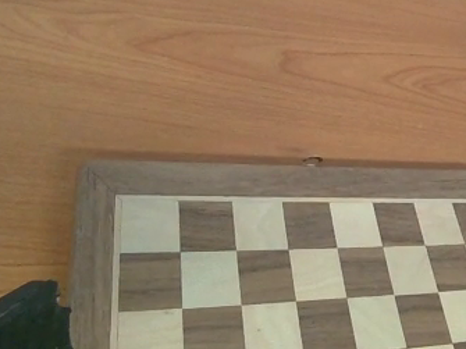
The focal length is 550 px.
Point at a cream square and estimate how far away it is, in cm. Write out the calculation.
Location: (150, 334)
Endpoints: (117, 344), (183, 340)
Size in pixels = √((183 − 117)² + (344 − 340)²) = 66 px
True size ≈ 3.0 cm
Distance = focal length × true size ÷ size in pixels = 550 × 3.0 ÷ 66 = 25.0 cm
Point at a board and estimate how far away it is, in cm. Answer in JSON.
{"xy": [270, 316], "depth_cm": 28.6}
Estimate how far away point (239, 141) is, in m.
0.369
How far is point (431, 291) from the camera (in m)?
0.328
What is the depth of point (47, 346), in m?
0.088
